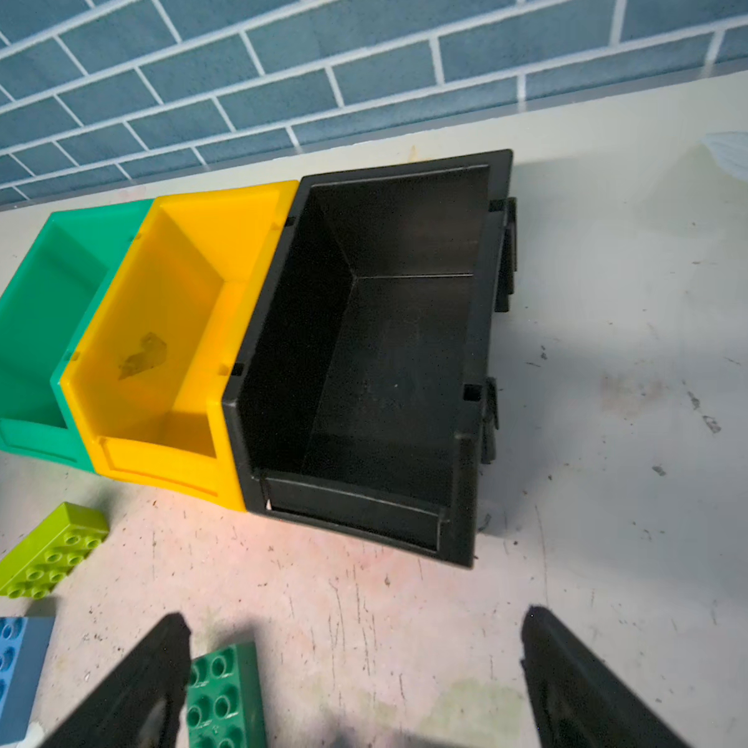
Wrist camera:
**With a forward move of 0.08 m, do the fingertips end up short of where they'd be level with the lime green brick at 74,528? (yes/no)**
yes

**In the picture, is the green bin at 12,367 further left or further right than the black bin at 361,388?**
left

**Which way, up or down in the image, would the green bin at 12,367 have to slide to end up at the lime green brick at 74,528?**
down

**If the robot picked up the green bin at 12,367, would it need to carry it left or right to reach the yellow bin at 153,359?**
right

